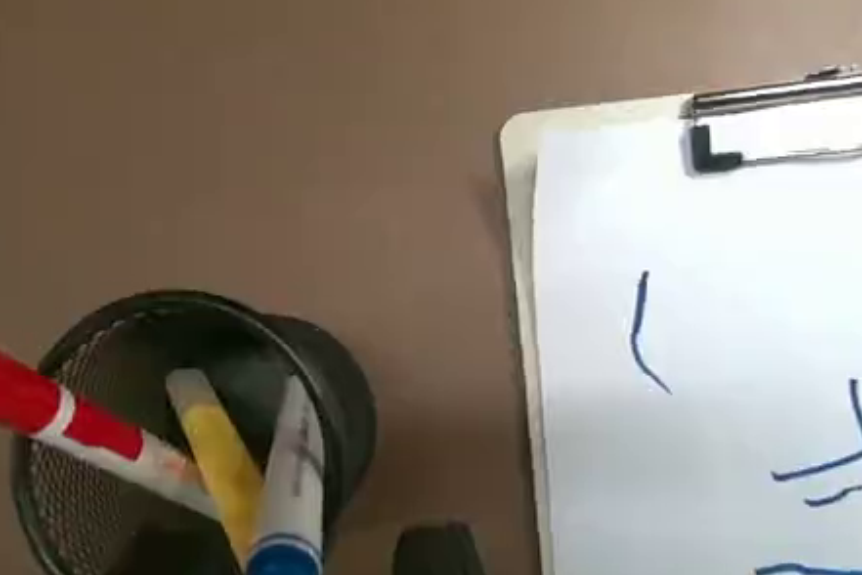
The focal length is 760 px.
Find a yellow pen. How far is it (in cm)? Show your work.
Location: (229, 474)
Endpoints: (201, 472), (246, 453)
Size in pixels = √((246 − 201)² + (472 − 453)²) = 49 px
Actual size ≈ 1.4 cm
Depth = focal length × actual size / size in pixels = 760 × 1.4 / 49 = 21.7 cm
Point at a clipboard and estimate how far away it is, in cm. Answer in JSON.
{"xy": [698, 108], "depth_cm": 26.1}
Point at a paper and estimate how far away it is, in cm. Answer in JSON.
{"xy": [755, 333], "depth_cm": 25.9}
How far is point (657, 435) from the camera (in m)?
0.264
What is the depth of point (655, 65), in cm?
26.9
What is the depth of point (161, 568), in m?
0.121
